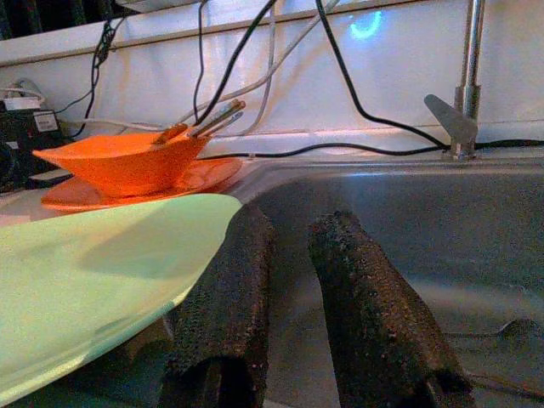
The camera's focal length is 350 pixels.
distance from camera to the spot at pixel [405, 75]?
46.7 centimeters
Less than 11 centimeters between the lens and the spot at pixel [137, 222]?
no
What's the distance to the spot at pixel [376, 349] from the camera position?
6.0 centimeters
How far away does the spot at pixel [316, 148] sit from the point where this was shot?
52.9 centimeters
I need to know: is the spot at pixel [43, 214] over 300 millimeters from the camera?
yes
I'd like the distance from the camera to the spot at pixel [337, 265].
8.0 centimeters
